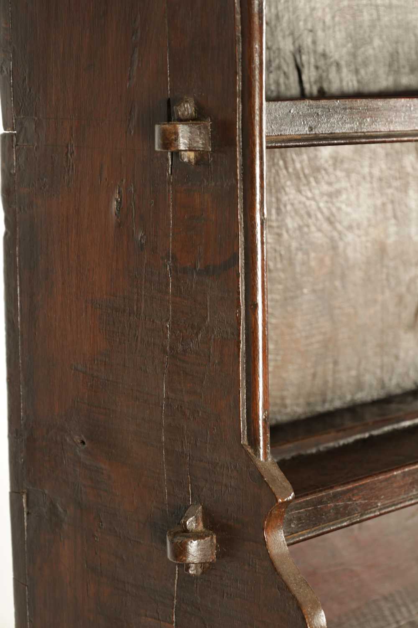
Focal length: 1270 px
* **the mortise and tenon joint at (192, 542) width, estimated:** 0.05 m.
